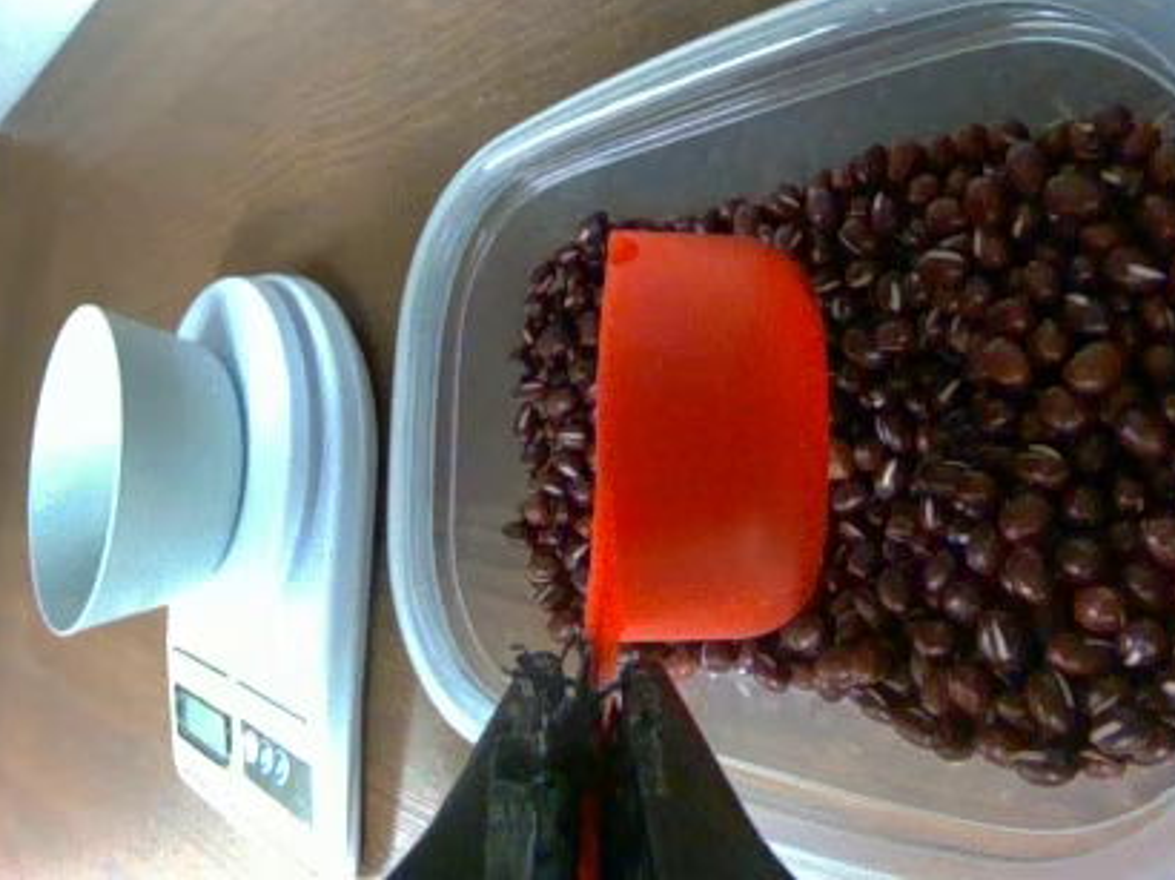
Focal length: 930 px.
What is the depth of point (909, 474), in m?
0.147
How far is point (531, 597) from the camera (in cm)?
19.3
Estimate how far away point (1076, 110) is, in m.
0.127
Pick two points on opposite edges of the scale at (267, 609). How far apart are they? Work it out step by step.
Actual span ≈ 22.2 cm
Edge pixels: (190, 787), (210, 288)
Span in pixels = √((210 − 190)² + (787 − 288)²) = 499 px
